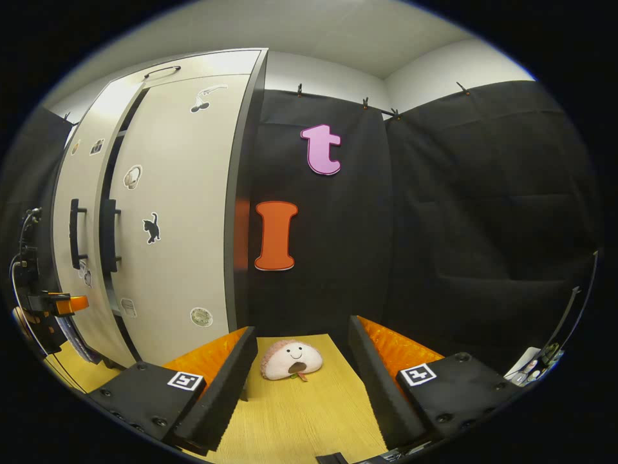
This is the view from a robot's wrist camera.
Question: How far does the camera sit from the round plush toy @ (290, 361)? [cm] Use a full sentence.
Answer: From where the picture was taken, the round plush toy @ (290, 361) is about 50.0 centimetres away.

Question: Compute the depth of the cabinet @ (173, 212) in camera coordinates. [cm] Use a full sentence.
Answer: Measured from the camera, the cabinet @ (173, 212) is 29.1 centimetres away.

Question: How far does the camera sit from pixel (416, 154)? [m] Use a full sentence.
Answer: Pixel (416, 154) appears at a camera distance of 0.814 metres.

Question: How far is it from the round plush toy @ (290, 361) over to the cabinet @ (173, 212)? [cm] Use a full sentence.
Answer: The segment joining the round plush toy @ (290, 361) and the cabinet @ (173, 212) has a length of 55.2 centimetres.

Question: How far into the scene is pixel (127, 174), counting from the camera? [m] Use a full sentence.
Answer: From the viewpoint of this photo, pixel (127, 174) is 0.258 metres away.

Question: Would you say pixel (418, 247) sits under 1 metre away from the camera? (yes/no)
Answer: yes

